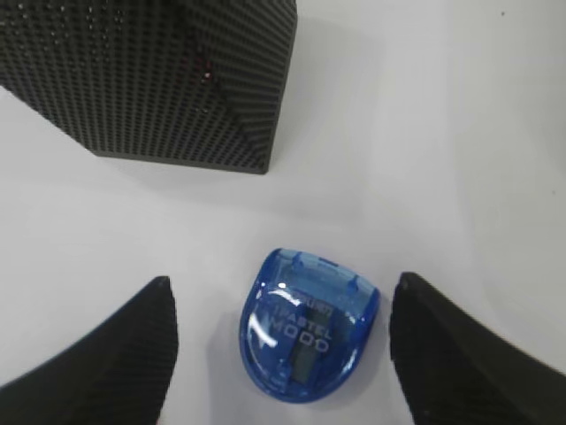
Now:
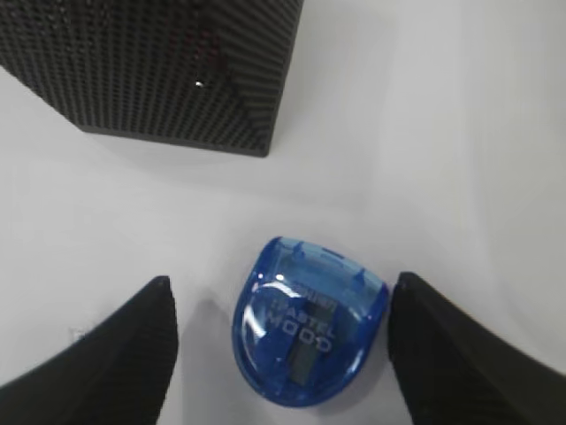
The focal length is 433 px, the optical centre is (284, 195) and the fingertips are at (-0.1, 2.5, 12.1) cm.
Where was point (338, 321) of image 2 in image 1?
[334, 324]
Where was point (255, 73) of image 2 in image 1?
[251, 95]
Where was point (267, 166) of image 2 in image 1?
[267, 183]
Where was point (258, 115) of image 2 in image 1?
[256, 136]
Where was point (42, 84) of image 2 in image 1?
[50, 107]
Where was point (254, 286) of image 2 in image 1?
[257, 294]
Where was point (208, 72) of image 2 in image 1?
[204, 93]
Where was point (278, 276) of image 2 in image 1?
[280, 284]
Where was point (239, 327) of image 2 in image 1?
[245, 332]
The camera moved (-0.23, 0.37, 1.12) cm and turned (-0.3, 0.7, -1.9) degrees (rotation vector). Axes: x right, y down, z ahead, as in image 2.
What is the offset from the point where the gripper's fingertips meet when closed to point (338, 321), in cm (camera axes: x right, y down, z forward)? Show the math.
Same point in image 1: (334, 324)
Lens distortion: small, but the parallax is too slight for a reliable depth
Depth by eye: about 11.2 cm
Right of the camera = (x - centre x) * depth / focal length = (338 - 284) * 11.2 / 433 = 1.4 cm
Down from the camera = (y - centre y) * depth / focal length = (321 - 195) * 11.2 / 433 = 3.3 cm
Offset = (right, down, depth) - fingertips = (1.4, 3.3, 11.2) - (-0.1, 2.5, 12.1) = (1.5, 0.8, -0.9) cm
Between the fingers? yes
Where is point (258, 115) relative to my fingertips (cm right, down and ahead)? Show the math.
Same point in image 1: (256, 136)
Lens distortion: small
Without the rotation = (256, 136) rotated by (0.3, -0.7, 1.9) degrees = (253, 133)
Disparity in y = 133 - 115 = 18 px
Pixels from centre = 133 - 195 = -62 px
Depth = (focal length * move down - pixels from centre * move ahead) / disparity = (433 * 0.37 - (-62) * 1.12) / 18 = (160.21 - (-69.44)) / 18 = 229.65 / 18 = 12.8 cm
Right of the camera = (x - centre x) * depth / focal length = (258 - 284) * 12.8 / 433 = -0.8 cm
Down from the camera = (y - centre y) * depth / focal length = (115 - 195) * 12.8 / 433 = -2.4 cm
Offset = (right, down, depth) - fingertips = (-0.8, -2.4, 12.8) - (-0.1, 2.5, 12.1) = (-0.7, -4.9, 0.7) cm
Between the fingers? no
